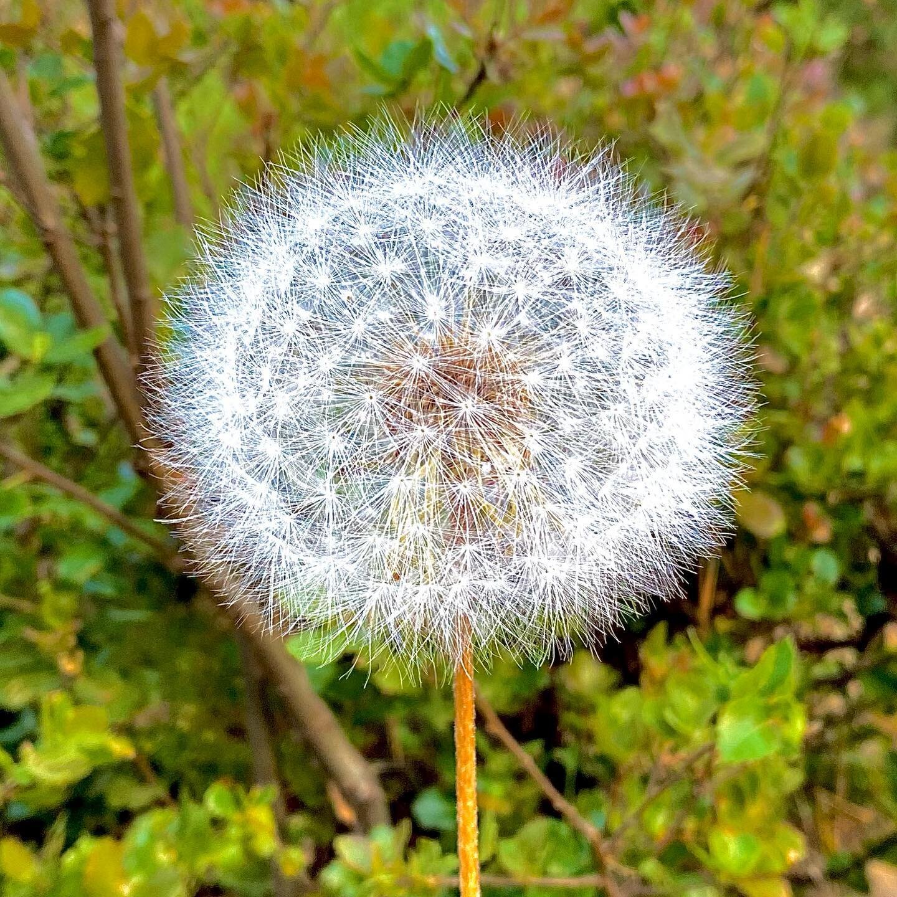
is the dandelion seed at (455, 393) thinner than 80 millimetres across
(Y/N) Y.
